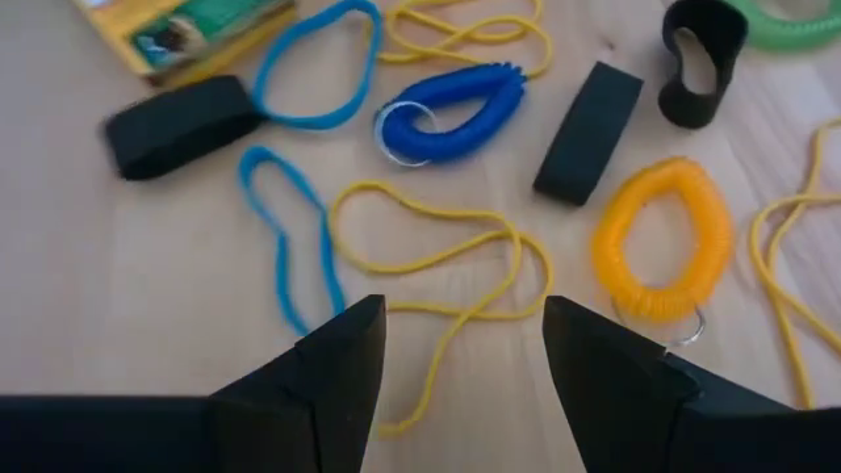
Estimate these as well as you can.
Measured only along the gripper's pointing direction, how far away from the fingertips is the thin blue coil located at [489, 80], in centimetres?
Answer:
The thin blue coil located at [489, 80] is 8.0 centimetres ahead.
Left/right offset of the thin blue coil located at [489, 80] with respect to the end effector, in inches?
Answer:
Roughly 0.6 inches right.
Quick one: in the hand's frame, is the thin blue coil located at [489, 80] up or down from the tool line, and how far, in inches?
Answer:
The gripper's vertical error to the thin blue coil located at [489, 80], expressed in its own frame, is 2.3 inches up.
